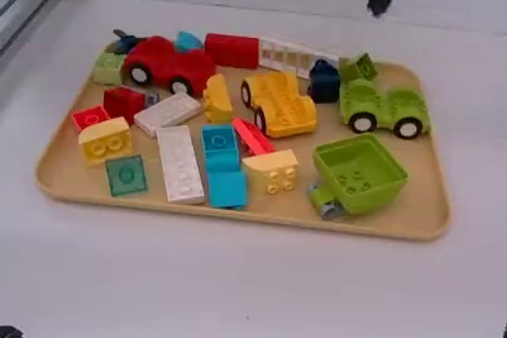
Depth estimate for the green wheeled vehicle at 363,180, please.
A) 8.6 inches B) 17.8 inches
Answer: B
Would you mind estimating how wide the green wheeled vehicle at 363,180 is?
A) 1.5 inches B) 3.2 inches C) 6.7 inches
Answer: B
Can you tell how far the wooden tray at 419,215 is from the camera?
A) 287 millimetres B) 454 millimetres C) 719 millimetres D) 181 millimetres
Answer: B
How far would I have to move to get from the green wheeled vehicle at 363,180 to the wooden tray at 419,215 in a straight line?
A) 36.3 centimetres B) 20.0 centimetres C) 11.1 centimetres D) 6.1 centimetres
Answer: D
